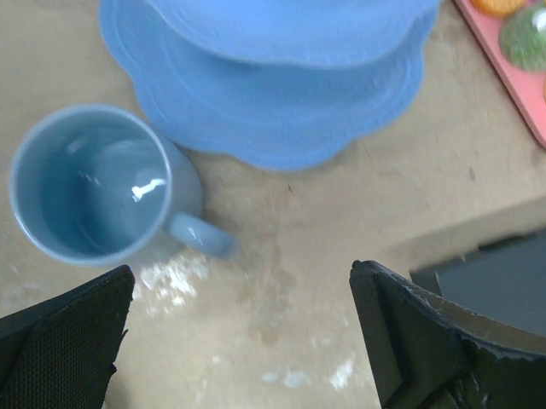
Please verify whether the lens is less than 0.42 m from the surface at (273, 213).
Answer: Yep.
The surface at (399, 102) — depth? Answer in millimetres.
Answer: The depth is 284 mm.
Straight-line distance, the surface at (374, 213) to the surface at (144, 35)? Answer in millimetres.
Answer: Best guess: 235 mm.
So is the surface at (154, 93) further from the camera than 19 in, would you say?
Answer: Nope.
